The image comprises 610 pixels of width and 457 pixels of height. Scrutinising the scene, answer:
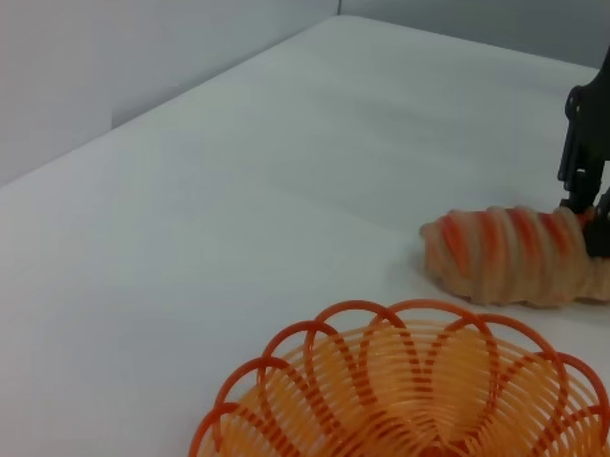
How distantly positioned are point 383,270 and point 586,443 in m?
0.163

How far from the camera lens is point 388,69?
2.295 feet

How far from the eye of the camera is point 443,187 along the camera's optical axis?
0.524m

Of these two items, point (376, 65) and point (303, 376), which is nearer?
point (303, 376)

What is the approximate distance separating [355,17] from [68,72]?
1.314ft

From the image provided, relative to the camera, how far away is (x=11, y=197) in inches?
18.07

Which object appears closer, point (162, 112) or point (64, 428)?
point (64, 428)

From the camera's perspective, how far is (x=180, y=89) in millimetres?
603

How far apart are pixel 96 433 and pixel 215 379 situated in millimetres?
57

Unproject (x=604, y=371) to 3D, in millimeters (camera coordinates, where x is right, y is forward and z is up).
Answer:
(137, 384, -66)

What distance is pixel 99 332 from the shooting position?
366 mm

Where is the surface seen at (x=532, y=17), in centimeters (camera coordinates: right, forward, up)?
(20.6, 76.0, 19.2)

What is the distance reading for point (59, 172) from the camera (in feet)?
1.605

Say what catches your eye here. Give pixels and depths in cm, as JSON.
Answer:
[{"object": "basket", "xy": [409, 449], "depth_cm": 30.6}, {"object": "grey wall", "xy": [39, 36], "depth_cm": 44.9}, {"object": "bread", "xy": [503, 255], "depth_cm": 39.8}]

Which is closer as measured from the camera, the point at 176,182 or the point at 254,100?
the point at 176,182

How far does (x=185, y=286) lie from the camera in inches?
15.92

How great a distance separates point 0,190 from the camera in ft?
1.520

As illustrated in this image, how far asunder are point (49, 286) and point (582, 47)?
56.1 centimetres
